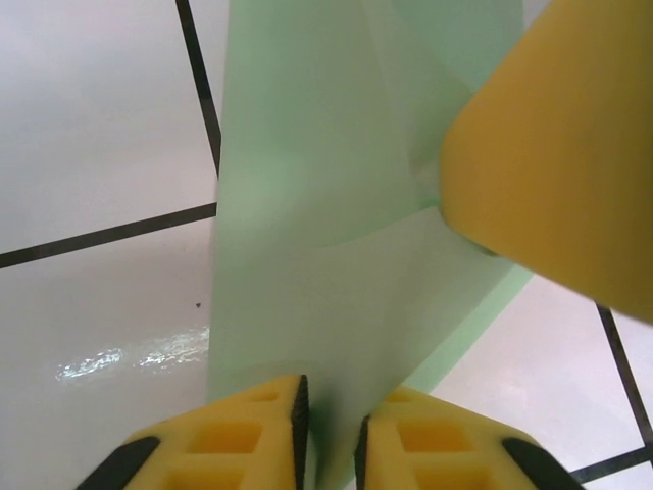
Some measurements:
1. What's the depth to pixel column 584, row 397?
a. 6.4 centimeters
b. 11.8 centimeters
b.
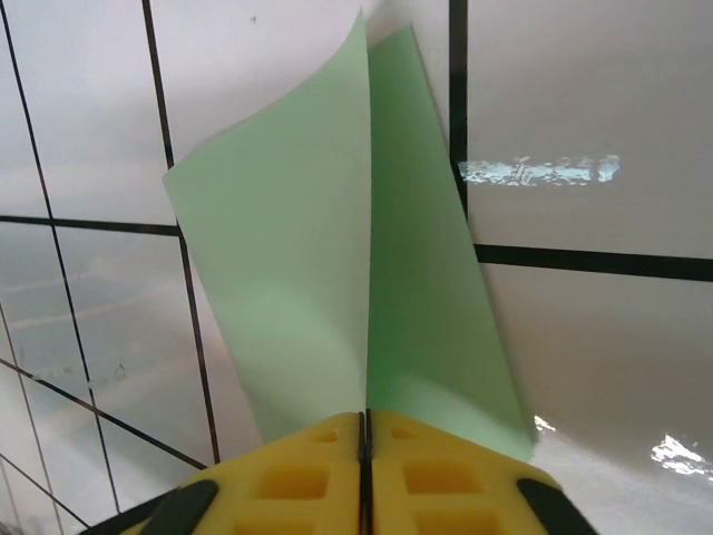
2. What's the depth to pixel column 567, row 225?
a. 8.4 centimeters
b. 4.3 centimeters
a.
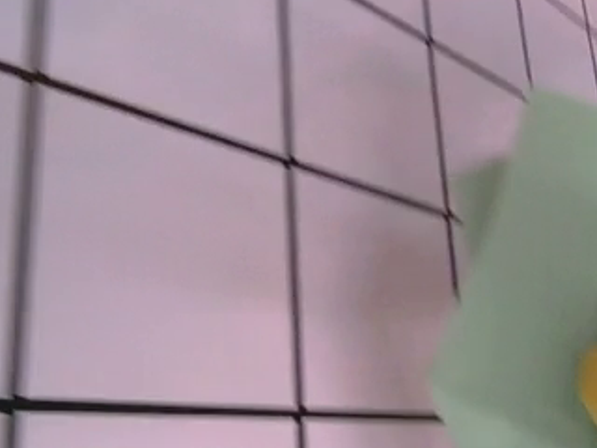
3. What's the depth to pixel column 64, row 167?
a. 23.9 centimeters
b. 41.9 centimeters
a.
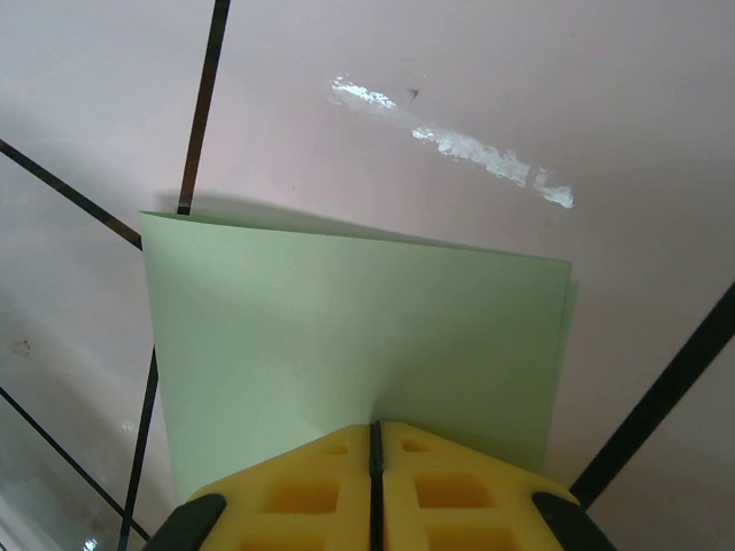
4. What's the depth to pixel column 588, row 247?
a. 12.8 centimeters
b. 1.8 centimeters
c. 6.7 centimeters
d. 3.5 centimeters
c.
